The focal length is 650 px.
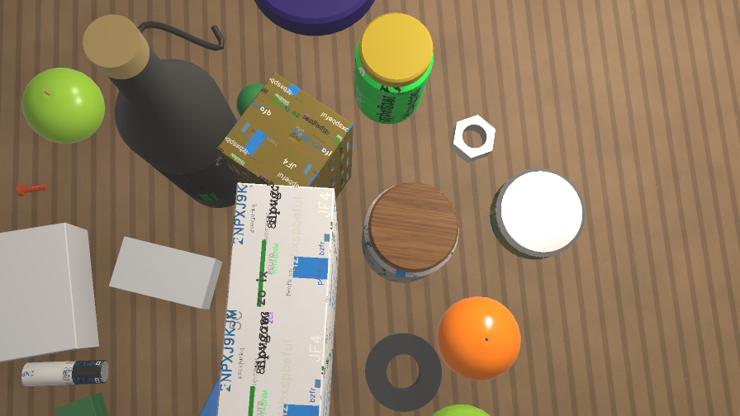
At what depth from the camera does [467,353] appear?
21.89 inches

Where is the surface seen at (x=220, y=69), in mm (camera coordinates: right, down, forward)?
(-152, -140, 659)

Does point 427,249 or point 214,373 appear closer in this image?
point 427,249

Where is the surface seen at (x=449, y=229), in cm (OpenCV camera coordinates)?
(6.5, 1.8, 52.6)

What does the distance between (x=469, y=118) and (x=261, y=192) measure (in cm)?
33.2

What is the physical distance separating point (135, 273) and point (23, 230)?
10.3cm

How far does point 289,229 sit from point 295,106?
0.15 metres

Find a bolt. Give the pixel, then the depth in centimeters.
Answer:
(24, 189), 62.2 centimeters

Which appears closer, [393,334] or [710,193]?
[393,334]

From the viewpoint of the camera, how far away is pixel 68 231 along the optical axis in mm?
579

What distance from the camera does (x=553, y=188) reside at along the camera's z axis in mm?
614

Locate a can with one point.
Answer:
(537, 214)

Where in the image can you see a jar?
[392, 67]

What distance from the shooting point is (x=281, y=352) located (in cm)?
34.3

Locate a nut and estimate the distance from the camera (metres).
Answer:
(477, 127), 0.644 metres

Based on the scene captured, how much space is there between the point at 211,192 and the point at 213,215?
7.5 cm

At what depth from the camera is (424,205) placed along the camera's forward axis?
52.9cm

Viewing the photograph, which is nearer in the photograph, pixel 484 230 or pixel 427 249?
pixel 427 249

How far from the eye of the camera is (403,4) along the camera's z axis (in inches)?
26.70

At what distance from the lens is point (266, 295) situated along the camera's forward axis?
1.139ft

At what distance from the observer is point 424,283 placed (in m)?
0.63
